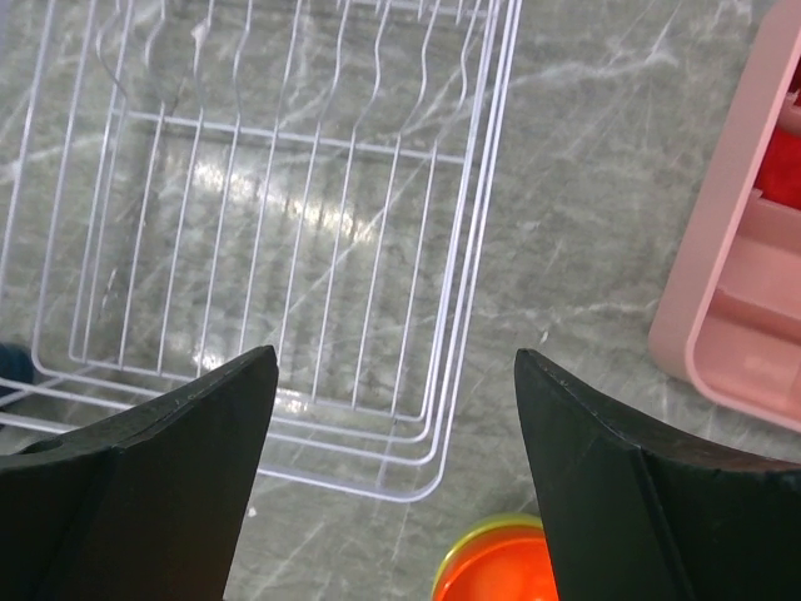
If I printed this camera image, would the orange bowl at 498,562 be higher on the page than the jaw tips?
No
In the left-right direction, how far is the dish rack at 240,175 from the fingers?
Left: 131 mm
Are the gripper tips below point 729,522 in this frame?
No
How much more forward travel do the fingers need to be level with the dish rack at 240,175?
242 mm
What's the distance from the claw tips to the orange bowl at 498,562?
224 mm
